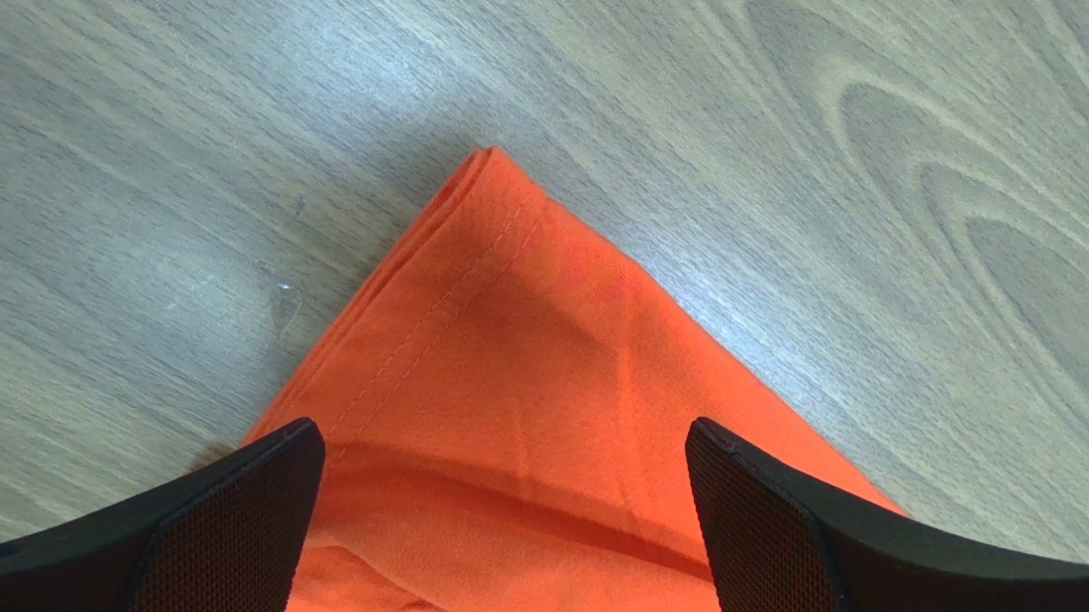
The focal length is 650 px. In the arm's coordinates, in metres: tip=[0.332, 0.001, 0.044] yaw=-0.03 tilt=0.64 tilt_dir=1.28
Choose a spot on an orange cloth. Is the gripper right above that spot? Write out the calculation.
Orange cloth: pixel (505, 384)
Spot straight below the gripper: (488, 400)
Error right in the picture ≈ 0.005 m
Error up in the picture ≈ 0.004 m
Picture right, in the arm's axes = (cos(yaw), sin(yaw)) = (cos(-0.03), sin(-0.03)) = (1.000, -0.030)
Picture up, in the arm's axes = (-sin(yaw), cos(yaw)) = (0.030, 1.000)
Move = error right × picture right + error up × picture up = 0.005 × (1.000, -0.030) + 0.004 × (0.030, 1.000) = (0.005, 0.004) m
Goal = tip + move = (0.332, 0.001) + (0.005, 0.004) = (0.337, 0.005) m
Distance to move = √(0.005² + 0.004²) = 0.006 m
Lined up (within 0.02 m)? 0.006 < 0.02, so yes
